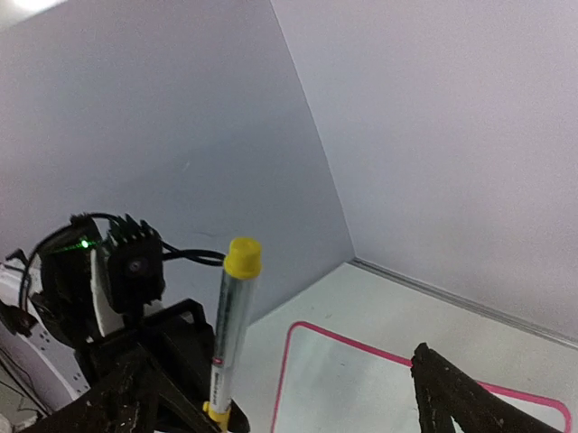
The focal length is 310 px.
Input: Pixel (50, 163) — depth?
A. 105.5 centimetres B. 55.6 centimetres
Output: B. 55.6 centimetres
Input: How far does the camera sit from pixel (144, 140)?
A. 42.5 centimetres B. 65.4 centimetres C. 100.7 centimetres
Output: B. 65.4 centimetres
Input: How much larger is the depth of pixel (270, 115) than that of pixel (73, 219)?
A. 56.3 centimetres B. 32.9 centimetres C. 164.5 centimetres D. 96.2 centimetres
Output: A. 56.3 centimetres
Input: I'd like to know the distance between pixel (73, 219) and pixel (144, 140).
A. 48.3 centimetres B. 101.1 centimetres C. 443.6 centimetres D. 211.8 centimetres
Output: A. 48.3 centimetres
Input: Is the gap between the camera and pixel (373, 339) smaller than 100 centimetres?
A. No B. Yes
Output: B. Yes
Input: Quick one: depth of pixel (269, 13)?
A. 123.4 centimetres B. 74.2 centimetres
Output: B. 74.2 centimetres
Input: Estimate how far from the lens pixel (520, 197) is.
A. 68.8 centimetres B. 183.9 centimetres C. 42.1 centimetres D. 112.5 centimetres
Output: C. 42.1 centimetres
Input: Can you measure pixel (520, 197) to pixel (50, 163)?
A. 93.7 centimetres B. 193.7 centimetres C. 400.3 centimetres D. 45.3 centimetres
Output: A. 93.7 centimetres
